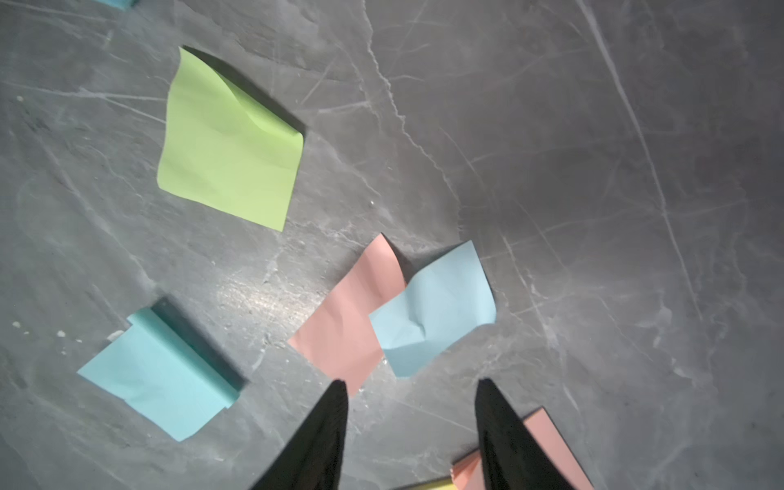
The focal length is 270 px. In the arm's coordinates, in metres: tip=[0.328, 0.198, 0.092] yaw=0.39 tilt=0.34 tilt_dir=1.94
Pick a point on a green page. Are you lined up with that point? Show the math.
Green page: at (232, 152)
Spot straight below the gripper: (404, 319)
Error right in the image ≈ -0.100 m
Error up in the image ≈ 0.088 m
Image right, in the arm's axes = (cos(yaw), sin(yaw)) = (cos(0.39), sin(0.39)) = (0.925, 0.380)
Image up, in the arm's axes = (-sin(yaw), cos(yaw)) = (-0.380, 0.925)
Move = error right × image right + error up × image up = -0.100 × (0.925, 0.380) + 0.088 × (-0.380, 0.925) = (-0.126, 0.043) m
Target = tip + move = (0.328, 0.198) + (-0.126, 0.043) = (0.202, 0.241) m
Length of the move = √((-0.126)² + 0.043²) = 0.133 m
Lined up (within 0.02 m)? 0.133 ≥ 0.02, so no
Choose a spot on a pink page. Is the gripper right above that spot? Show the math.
Pink page: at (336, 341)
Spot straight below the gripper: (404, 319)
Error right in the image ≈ -0.039 m
Error up in the image ≈ -0.012 m
Image right, in the arm's axes = (cos(yaw), sin(yaw)) = (cos(0.39), sin(0.39)) = (0.925, 0.380)
Image up, in the arm's axes = (-sin(yaw), cos(yaw)) = (-0.380, 0.925)
Move = error right × image right + error up × image up = -0.039 × (0.925, 0.380) + (-0.012) × (-0.380, 0.925) = (-0.032, -0.026) m
Target = tip + move = (0.328, 0.198) + (-0.032, -0.026) = (0.296, 0.172) m
Length of the move = √((-0.032)² + (-0.026)²) = 0.041 m
Lined up (within 0.02 m)? 0.041 ≥ 0.02, so no
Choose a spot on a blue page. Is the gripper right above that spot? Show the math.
Blue page: at (445, 303)
Spot straight below the gripper: (404, 319)
Error right in the image ≈ 0.025 m
Error up in the image ≈ 0.005 m
Image right, in the arm's axes = (cos(yaw), sin(yaw)) = (cos(0.39), sin(0.39)) = (0.925, 0.380)
Image up, in the arm's axes = (-sin(yaw), cos(yaw)) = (-0.380, 0.925)
Move = error right × image right + error up × image up = 0.025 × (0.925, 0.380) + 0.005 × (-0.380, 0.925) = (0.021, 0.014) m
Target = tip + move = (0.328, 0.198) + (0.021, 0.014) = (0.349, 0.212) m
Length of the move = √(0.021² + 0.014²) = 0.025 m
Lined up (within 0.02 m)? 0.025 ≥ 0.02, so no
